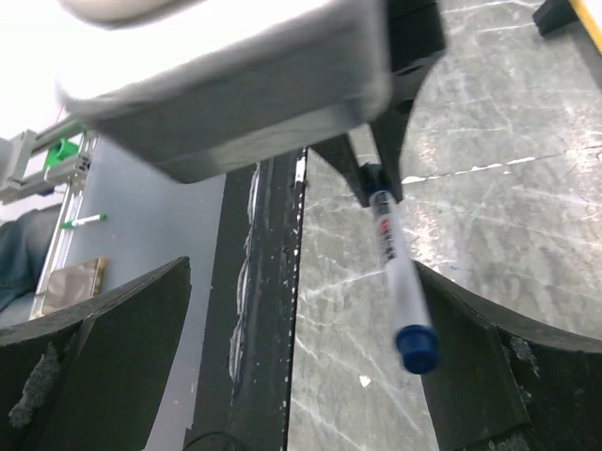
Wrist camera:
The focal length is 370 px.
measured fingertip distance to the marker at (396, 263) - 5 centimetres
